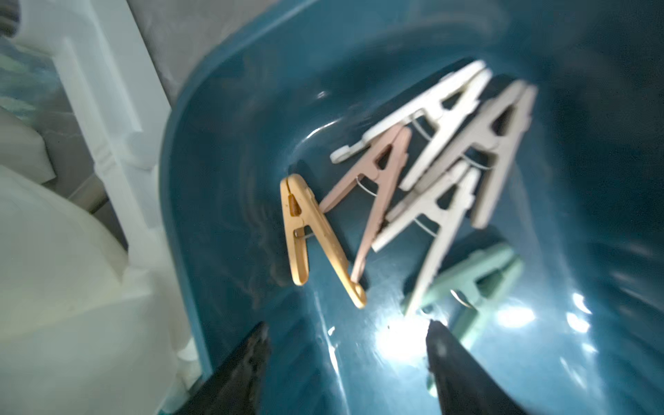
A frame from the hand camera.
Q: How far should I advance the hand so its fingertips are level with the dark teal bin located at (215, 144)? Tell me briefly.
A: Still 3.8 centimeters.
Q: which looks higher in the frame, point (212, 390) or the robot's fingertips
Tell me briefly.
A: In the frame, the robot's fingertips appear higher than point (212, 390).
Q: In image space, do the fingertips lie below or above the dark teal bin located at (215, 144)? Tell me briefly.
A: The fingertips appear below the dark teal bin located at (215, 144) in the shot.
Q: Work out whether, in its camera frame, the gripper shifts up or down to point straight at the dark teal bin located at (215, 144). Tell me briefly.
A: Head up to aim at the dark teal bin located at (215, 144).
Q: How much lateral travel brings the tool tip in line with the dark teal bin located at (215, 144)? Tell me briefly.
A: 5.6 centimeters to the left, more or less.
